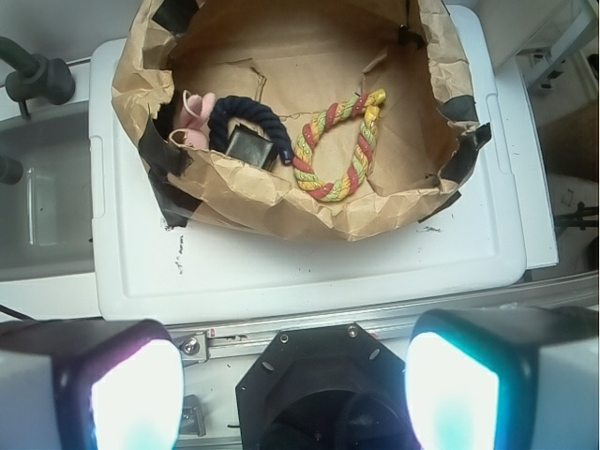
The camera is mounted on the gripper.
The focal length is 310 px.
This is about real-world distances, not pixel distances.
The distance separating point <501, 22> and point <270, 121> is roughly 24.1 cm.
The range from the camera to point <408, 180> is 29.4 cm.
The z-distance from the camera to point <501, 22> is 26.7 cm.
